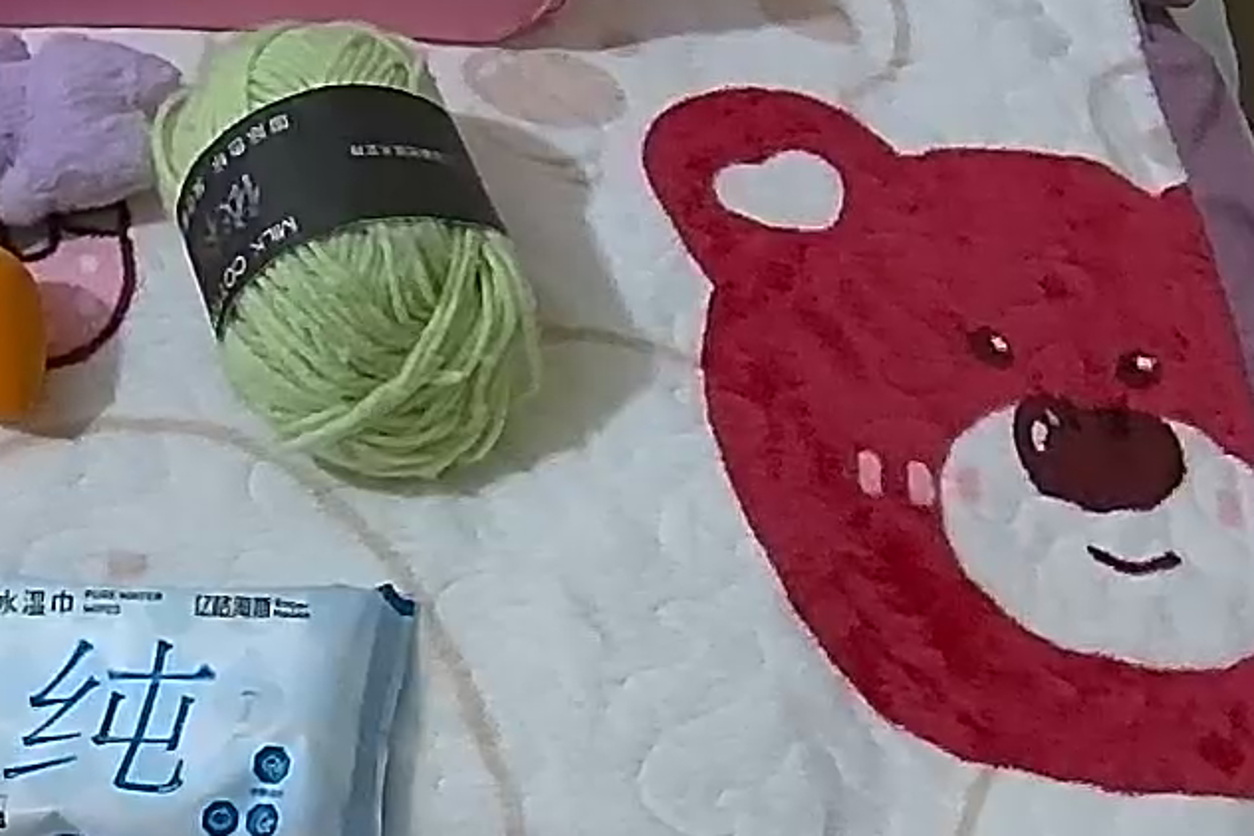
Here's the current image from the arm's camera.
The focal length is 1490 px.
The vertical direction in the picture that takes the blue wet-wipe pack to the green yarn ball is up.
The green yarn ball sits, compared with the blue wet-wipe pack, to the right in the photo.
